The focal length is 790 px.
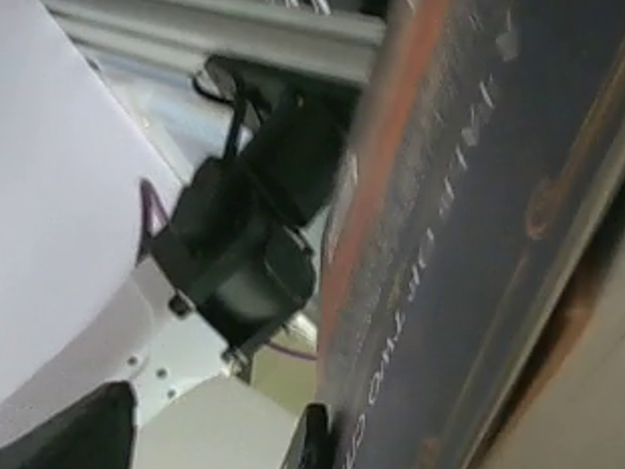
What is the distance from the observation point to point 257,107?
52.8cm

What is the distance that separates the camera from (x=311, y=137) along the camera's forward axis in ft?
1.523

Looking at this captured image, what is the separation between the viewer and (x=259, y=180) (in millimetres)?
447

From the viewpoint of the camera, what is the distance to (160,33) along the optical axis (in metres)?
0.571

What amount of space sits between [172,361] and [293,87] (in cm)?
17.9

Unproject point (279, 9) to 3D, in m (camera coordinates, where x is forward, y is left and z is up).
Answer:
(0.444, 0.018, 0.124)

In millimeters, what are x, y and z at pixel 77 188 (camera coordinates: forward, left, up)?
(740, 217, 42)

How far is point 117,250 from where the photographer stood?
792 millimetres

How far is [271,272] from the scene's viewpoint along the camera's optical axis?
436mm

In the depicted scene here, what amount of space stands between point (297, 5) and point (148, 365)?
209 millimetres

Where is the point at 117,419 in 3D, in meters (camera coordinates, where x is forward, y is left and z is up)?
(0.124, 0.031, -0.029)

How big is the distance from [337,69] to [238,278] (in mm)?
130

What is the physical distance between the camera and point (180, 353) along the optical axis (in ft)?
1.421

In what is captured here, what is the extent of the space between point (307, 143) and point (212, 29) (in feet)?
0.372

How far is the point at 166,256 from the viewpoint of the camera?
1.419 ft

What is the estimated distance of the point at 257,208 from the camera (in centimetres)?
43.0
